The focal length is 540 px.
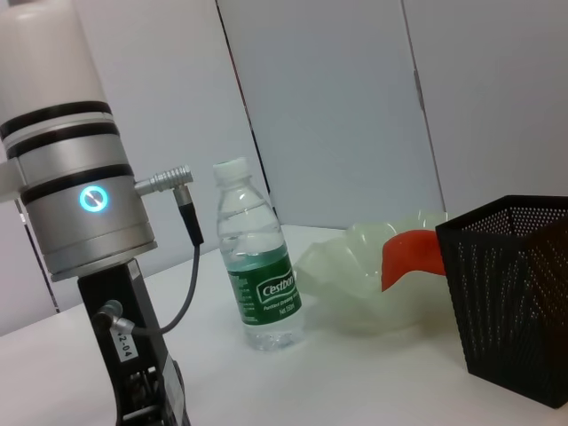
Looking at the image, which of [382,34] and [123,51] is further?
[123,51]

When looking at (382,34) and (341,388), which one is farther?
(382,34)

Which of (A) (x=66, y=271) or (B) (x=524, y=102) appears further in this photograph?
(B) (x=524, y=102)

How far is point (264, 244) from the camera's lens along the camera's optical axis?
1.569 ft

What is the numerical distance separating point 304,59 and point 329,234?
272 millimetres

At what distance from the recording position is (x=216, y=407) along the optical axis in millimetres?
426

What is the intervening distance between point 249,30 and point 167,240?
37.8 centimetres

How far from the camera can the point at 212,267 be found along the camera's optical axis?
2.768 ft

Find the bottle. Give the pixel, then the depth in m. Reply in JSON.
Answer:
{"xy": [258, 267], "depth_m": 0.476}

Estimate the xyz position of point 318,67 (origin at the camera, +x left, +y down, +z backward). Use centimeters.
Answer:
(-4.1, -21.4, -78.1)

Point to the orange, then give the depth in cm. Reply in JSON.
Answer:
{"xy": [410, 254], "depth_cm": 47.3}

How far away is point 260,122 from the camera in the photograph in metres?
0.958

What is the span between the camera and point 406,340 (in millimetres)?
451

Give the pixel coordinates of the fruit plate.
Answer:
(355,284)

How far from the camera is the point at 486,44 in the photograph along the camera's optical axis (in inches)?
21.80

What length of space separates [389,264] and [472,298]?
142mm

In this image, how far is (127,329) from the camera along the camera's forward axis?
304mm

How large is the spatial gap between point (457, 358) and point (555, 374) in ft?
0.303

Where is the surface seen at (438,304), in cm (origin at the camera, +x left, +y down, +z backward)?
(-12.2, 7.4, -44.2)

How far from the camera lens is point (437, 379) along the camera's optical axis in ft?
1.262
